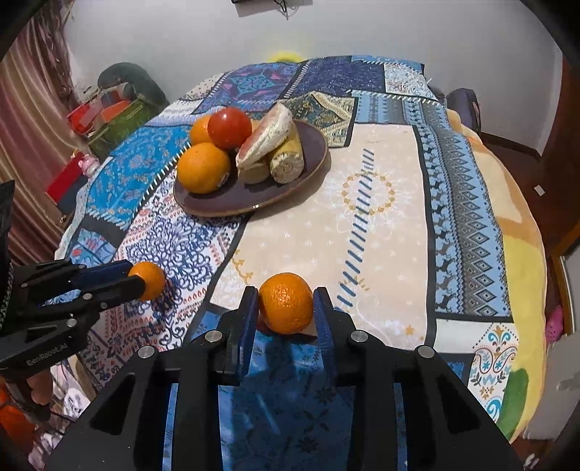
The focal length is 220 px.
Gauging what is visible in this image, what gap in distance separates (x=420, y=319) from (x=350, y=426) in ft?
0.292

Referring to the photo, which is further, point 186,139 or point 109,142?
point 109,142

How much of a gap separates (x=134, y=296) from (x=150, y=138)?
394 mm

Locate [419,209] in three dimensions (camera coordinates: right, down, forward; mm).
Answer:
(130, -29, 185)

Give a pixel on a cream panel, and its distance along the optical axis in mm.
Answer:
[363,217], 195 mm

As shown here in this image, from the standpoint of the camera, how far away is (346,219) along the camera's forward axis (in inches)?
7.79

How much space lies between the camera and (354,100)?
13.33 inches

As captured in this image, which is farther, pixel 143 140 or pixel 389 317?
pixel 143 140

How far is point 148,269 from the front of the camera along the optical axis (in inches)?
6.14

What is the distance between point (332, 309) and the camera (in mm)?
96

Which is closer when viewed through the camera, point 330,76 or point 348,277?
point 348,277

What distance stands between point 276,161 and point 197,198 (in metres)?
0.103

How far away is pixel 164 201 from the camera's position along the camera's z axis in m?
0.265

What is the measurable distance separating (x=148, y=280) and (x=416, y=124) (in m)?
0.404

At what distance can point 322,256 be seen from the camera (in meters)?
0.181

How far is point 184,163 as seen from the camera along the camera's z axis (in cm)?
22.2

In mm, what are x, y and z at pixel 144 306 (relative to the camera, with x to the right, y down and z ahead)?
(-132, 63, 177)

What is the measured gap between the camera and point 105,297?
0.365 ft

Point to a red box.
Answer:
(69, 181)
